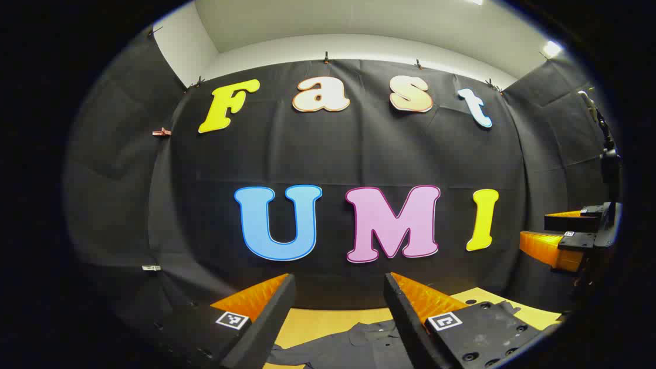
the surface at 260,193 z distance from camera:
658 millimetres
the surface at 226,262 ↔ the surface at 270,190 distance:
408 millimetres
direct distance the surface at 227,85–the surface at 260,193:
663 millimetres
depth reading for the surface at 266,276:
640 millimetres
